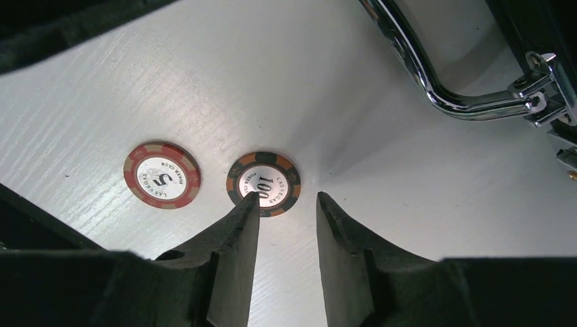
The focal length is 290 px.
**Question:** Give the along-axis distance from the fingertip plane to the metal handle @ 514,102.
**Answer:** 0.6 centimetres.

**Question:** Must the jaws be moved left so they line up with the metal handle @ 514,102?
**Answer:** No.

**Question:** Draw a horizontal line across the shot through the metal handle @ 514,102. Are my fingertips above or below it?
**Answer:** Below.

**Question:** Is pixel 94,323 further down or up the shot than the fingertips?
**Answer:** Down.

